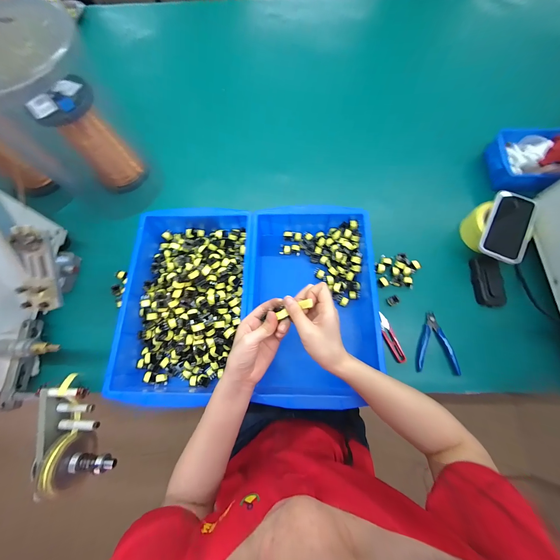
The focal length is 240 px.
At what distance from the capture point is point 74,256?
1.800ft

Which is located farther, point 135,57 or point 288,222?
point 135,57

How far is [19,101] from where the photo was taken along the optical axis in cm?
42.5

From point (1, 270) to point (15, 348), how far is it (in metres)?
0.15

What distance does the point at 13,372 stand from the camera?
44.7 centimetres

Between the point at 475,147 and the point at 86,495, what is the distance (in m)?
1.29

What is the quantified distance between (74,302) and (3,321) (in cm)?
12.2

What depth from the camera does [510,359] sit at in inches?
18.95

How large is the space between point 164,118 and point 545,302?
1324mm

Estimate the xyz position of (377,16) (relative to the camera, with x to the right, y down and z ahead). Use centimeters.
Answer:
(32.2, -87.0, 80.5)

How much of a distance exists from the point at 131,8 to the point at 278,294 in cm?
109.1

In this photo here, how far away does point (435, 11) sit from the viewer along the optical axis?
2.434ft

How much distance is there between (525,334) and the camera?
17.44 inches

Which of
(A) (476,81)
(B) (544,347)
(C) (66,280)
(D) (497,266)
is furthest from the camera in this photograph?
(A) (476,81)

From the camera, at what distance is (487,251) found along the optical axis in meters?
0.46

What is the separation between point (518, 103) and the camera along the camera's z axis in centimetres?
59.3

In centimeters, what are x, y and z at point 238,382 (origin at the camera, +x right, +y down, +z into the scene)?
(-5.8, 14.4, 34.1)

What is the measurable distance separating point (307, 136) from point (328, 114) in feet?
0.38

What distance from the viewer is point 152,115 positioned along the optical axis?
977 millimetres

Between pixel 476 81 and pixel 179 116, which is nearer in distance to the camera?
pixel 476 81

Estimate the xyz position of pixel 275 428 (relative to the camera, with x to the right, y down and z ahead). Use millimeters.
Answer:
(-10, 315, 517)

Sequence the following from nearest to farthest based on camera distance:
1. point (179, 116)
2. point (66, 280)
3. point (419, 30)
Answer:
point (66, 280) < point (419, 30) < point (179, 116)
